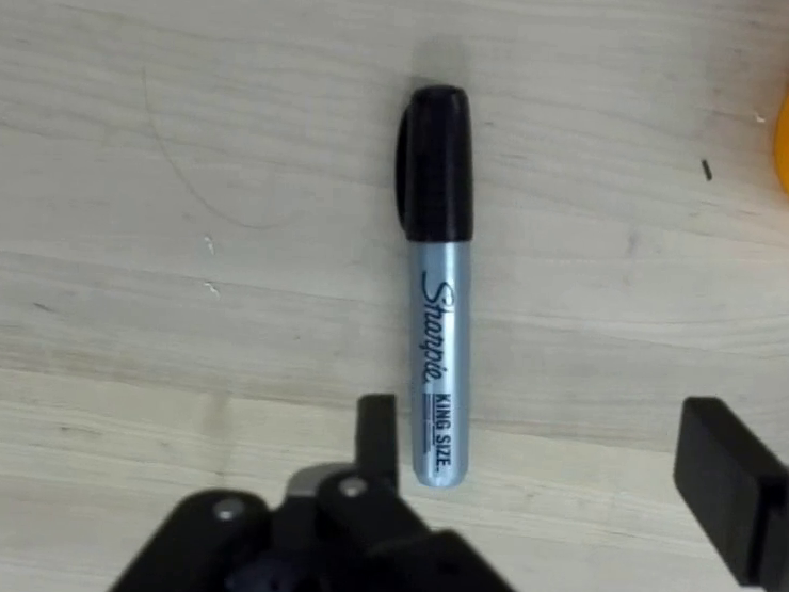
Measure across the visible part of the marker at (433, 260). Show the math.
Real size ≈ 14.0 cm
Opposite edges: (433, 84), (433, 486)
Size in pixels = 486 - 84 = 402 px
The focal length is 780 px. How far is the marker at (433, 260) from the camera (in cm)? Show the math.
Depth = focal length × real size / size in pixels = 780 × 14.0 / 402 = 27.2 cm
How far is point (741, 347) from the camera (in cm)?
29.5
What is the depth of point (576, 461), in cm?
30.3
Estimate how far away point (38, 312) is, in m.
0.28
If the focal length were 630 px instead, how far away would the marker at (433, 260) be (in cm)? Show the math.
Depth = focal length × real size / size in pixels = 630 × 14.0 / 402 = 21.9 cm
